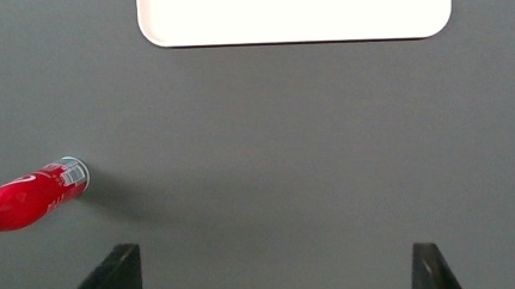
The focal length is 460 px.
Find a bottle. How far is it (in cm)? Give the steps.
Location: (36, 194)
Edge pixels: (7, 184), (27, 225)
Size in pixels = sqrt((27 - 7)^2 + (225 - 184)^2) = 46 px
Physical size: about 4.9 cm
Depth = focal length * physical size / size in pixels = 460 * 4.9 / 46 = 49.0 cm
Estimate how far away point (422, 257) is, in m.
0.125
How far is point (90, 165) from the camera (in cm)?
59.8
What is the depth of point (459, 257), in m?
0.593
